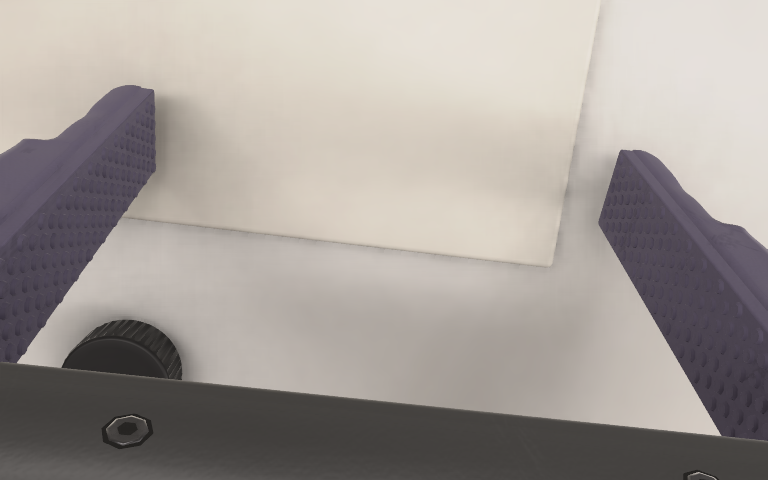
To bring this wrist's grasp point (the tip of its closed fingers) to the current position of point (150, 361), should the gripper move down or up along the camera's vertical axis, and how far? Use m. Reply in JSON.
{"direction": "down", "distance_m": 0.059}

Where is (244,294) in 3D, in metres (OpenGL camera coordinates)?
(-0.044, -0.017, -0.232)

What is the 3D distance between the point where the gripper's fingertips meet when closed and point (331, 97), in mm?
26

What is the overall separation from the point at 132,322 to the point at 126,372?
0.71 inches

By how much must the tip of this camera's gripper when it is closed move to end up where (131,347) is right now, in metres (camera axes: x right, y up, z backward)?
(-0.076, -0.055, -0.011)

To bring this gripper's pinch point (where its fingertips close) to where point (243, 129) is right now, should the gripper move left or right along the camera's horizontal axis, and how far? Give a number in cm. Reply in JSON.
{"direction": "left", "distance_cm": 4.2}

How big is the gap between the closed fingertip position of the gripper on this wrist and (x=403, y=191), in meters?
0.018

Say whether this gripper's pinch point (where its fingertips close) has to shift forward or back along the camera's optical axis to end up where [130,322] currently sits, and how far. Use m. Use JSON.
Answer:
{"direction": "forward", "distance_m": 0.024}

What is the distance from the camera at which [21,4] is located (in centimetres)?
20.7

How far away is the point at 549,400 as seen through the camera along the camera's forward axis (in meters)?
0.244

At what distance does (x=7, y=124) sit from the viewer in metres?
0.214

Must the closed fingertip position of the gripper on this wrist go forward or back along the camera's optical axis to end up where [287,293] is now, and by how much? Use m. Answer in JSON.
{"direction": "forward", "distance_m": 0.026}

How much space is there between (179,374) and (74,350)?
1.30 inches

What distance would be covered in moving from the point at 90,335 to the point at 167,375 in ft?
0.090

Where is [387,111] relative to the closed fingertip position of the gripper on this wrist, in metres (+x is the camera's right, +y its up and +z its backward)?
(0.000, 0.015, -0.010)

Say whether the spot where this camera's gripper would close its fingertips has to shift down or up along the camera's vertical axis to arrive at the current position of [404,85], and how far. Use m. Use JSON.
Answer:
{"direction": "up", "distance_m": 0.023}

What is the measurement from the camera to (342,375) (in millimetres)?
239

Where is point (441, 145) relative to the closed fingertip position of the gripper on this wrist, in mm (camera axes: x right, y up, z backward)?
(17, 6, -13)

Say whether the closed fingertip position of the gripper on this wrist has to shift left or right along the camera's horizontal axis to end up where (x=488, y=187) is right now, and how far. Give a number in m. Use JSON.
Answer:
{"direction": "right", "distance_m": 0.031}

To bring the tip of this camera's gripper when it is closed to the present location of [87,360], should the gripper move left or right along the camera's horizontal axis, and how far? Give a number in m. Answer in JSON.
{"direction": "left", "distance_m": 0.089}
